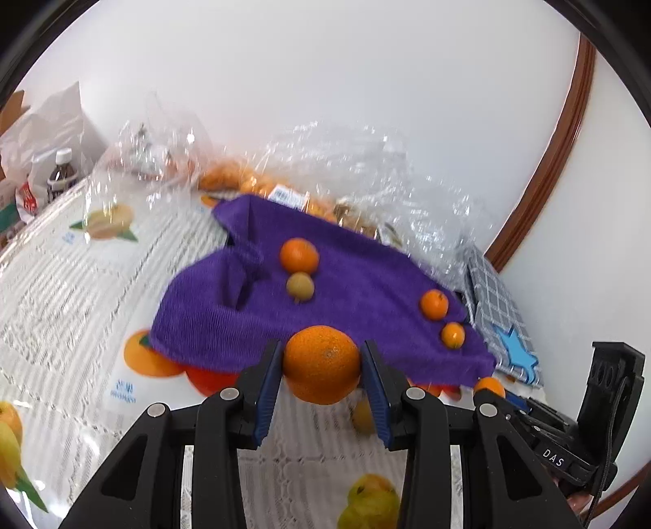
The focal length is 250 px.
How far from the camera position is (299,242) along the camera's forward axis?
0.255 metres

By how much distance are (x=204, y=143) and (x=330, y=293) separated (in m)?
0.278

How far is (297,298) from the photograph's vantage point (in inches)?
9.09

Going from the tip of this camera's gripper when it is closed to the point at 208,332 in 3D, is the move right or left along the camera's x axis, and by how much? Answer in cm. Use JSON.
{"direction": "left", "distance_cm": 6.9}

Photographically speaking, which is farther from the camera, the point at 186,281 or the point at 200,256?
the point at 200,256

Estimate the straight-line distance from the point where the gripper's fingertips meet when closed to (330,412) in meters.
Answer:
0.069

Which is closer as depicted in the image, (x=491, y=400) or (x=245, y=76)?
(x=491, y=400)

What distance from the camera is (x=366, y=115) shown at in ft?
1.317

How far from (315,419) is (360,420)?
0.108ft

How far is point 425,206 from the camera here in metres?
0.404

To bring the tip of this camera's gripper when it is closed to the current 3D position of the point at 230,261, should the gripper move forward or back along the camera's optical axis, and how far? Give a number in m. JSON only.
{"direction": "forward", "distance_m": 0.057}

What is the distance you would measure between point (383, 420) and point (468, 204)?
36.1 centimetres

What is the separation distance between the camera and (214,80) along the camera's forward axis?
1.014 ft

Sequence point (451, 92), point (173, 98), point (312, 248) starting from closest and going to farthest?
point (312, 248), point (173, 98), point (451, 92)

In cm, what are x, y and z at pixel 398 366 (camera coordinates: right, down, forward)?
(6.4, 6.9, 19.3)

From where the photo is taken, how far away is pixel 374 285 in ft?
1.077

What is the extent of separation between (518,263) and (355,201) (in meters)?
0.569

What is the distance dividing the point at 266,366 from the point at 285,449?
0.074 m

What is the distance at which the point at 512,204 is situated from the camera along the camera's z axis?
57.1 cm

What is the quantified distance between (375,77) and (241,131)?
0.277 meters

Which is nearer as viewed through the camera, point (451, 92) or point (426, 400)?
point (426, 400)

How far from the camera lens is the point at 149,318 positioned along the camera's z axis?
0.486ft

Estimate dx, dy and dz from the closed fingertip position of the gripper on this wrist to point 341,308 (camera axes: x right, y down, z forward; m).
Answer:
(0.021, -0.008, 0.127)

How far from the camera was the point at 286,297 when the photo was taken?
0.763 ft

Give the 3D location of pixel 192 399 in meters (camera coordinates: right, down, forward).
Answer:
(-0.077, 0.070, 0.124)

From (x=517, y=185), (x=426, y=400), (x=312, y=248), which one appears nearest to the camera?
(x=426, y=400)

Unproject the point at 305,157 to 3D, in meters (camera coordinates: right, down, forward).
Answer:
(-0.027, -0.213, 0.388)
